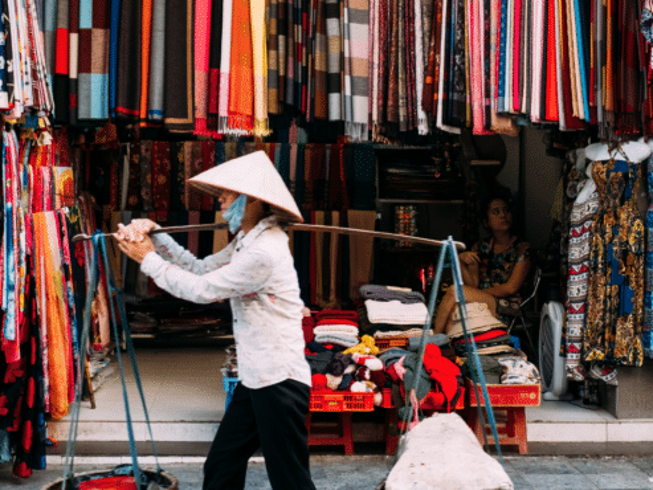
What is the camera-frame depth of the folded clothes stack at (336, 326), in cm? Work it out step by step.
Edges: (313, 328), (358, 328)
Real span across the line of sight ≈ 29.8 cm
Span in the image = 358 − 313 = 45 px
Focal length ≈ 1000 px
Depth = focal length × real span ÷ span in the image = 1000 × 29.8 ÷ 45 = 662.2 cm
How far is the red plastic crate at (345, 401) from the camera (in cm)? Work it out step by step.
Edges: (309, 401), (374, 402)
Real span across the line of sight ≈ 39.6 cm
Span in the image = √((374 − 309)² + (402 − 401)²) = 65 px
Depth = focal length × real span ÷ span in the image = 1000 × 39.6 ÷ 65 = 609.2 cm
